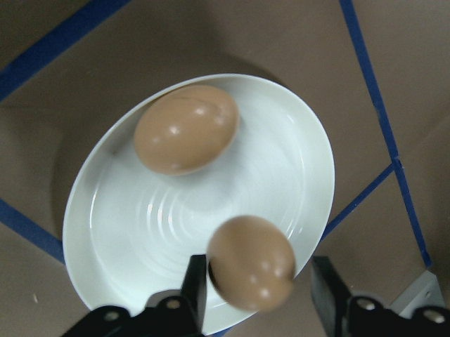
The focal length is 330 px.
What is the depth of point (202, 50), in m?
0.188
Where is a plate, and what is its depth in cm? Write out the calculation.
Pixel: (127, 239)
Edges: (64, 222), (332, 153)
Size in pixels = sqrt((332 - 64)^2 + (222 - 153)^2) = 277 px
Real size ≈ 17.9 cm
Depth = focal length * real size / size in pixels = 330 * 17.9 / 277 = 21.3 cm
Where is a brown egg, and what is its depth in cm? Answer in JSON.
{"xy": [251, 262], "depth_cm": 14.1}
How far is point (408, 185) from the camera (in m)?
0.330
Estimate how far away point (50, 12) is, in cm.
15.0
